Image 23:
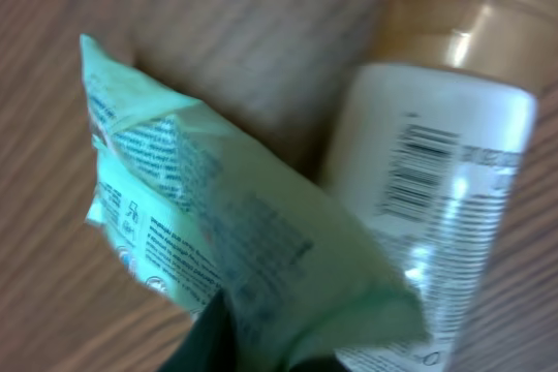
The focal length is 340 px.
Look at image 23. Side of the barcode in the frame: right.
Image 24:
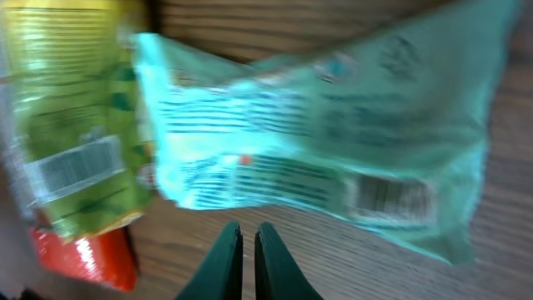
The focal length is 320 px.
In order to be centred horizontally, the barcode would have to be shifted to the right.
